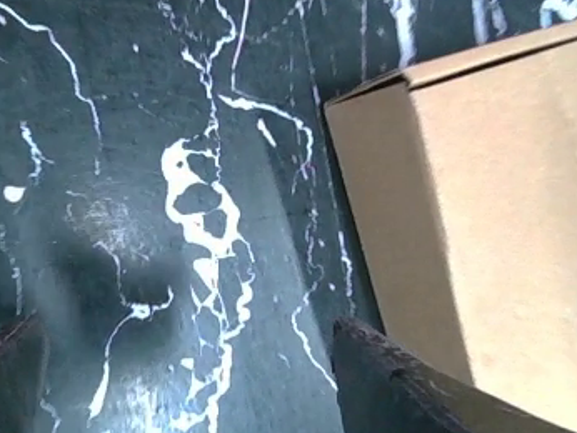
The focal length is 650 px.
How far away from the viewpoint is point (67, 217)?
0.207 metres

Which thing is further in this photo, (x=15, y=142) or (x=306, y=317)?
(x=306, y=317)

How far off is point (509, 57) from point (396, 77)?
0.125 ft

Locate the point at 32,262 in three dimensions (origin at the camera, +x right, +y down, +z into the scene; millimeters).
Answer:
(-83, 15, 202)

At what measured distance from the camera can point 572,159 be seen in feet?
0.747

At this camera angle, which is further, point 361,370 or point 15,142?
point 15,142

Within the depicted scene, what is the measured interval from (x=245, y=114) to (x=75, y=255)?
3.07 inches

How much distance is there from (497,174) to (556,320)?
54 millimetres

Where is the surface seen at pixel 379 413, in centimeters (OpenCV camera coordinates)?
(1.6, 3.5, 11.6)

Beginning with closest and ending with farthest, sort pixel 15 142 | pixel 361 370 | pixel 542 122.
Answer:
pixel 361 370
pixel 15 142
pixel 542 122

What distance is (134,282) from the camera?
21.7 centimetres

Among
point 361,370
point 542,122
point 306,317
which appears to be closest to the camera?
point 361,370

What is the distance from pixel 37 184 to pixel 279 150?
0.086 m

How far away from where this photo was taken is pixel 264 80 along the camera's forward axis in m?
0.237

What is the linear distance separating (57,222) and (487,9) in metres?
0.190

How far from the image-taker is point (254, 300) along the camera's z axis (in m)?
0.235

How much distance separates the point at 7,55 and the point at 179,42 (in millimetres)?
58

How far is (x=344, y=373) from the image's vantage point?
0.470ft

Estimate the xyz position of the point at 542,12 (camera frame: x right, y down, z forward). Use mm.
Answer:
(104, -84, 289)

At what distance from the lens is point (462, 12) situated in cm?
27.3

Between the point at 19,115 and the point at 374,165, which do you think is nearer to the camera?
the point at 19,115

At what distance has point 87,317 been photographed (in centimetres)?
21.0

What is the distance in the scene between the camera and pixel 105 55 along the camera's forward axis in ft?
0.699
